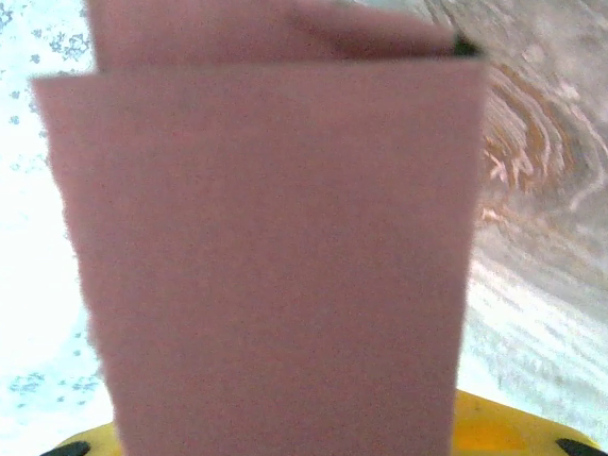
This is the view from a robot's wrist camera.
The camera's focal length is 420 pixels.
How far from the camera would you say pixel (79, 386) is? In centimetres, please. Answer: 69cm
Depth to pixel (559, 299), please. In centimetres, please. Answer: 16cm
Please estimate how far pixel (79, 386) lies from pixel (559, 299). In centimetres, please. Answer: 75cm
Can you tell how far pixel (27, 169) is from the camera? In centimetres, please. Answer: 59cm
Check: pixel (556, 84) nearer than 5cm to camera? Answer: No
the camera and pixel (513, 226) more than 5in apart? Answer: Yes
